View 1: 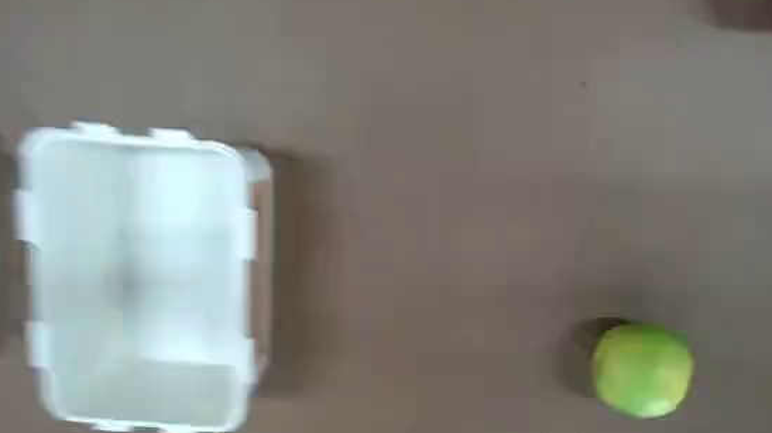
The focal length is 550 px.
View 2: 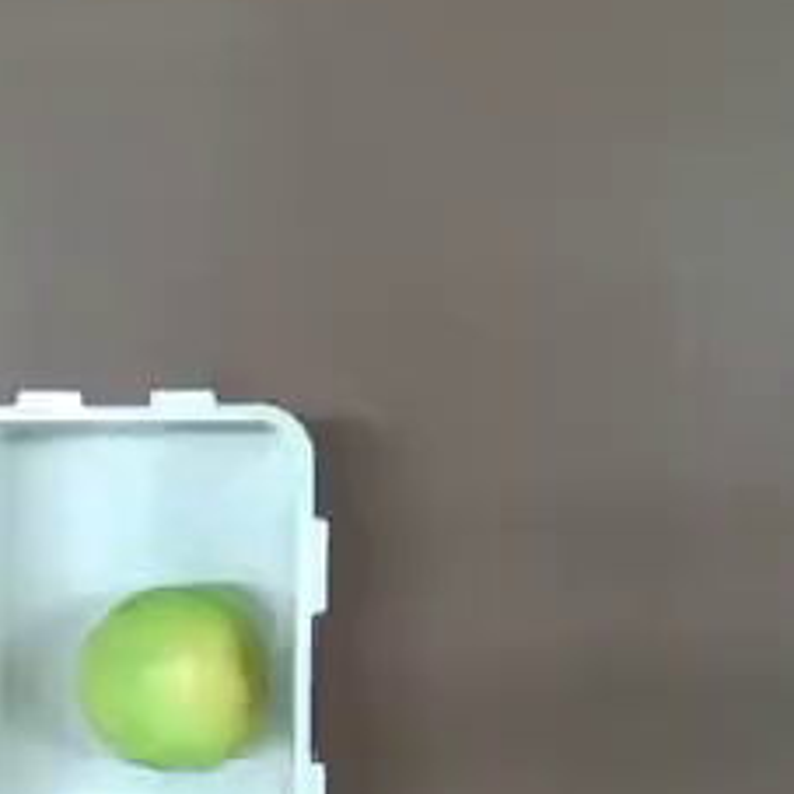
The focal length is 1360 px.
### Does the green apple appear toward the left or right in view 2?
left

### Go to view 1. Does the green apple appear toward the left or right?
right

